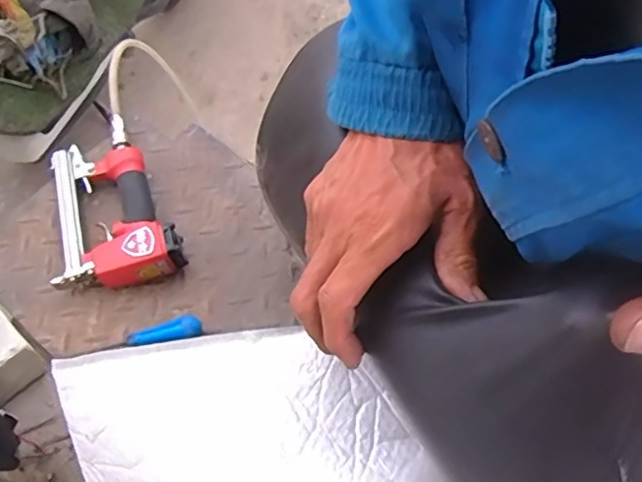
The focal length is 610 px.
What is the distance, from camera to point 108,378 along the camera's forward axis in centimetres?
62.9

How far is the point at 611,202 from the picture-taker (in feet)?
0.679

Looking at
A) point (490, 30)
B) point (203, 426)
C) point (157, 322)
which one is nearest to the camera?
point (490, 30)

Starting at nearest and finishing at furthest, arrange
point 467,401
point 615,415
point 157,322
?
point 615,415 → point 467,401 → point 157,322

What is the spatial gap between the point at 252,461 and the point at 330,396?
97 millimetres

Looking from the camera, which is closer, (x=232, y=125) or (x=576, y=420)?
(x=576, y=420)

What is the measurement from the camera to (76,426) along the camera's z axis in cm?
62.9

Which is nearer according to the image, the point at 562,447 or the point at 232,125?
the point at 562,447

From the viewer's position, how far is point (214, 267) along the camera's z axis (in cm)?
70.7

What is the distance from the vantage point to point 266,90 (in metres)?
2.021

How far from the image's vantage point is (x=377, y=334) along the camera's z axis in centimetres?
34.9

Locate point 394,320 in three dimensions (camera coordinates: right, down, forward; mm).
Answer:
(41, 44, 339)

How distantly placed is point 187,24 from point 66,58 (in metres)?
0.667

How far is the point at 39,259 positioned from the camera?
2.344 ft

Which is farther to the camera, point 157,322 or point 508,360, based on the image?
point 157,322

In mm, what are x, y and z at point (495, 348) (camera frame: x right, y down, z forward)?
(85, 52, 298)

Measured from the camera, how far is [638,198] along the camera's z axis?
201mm

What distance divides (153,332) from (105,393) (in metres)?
0.077

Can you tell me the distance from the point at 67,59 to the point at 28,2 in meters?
0.156

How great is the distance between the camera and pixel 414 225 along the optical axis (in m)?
0.326

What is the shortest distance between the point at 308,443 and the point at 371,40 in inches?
15.56

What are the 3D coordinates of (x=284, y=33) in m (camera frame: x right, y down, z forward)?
(-0.129, -0.733, 2.168)

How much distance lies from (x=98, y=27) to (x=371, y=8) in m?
1.509
